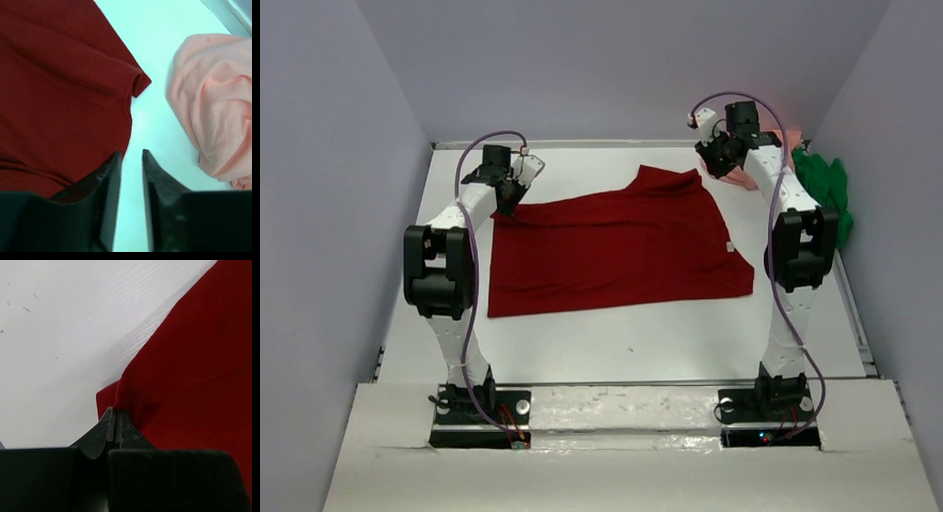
the crumpled salmon pink t-shirt at (238, 105) side relative to gripper (left/right): right
the red shirt at (43, 89) side-to-side offset (mm; positive means right): -101
the red shirt at (43, 89) distance to camera (mm): 232
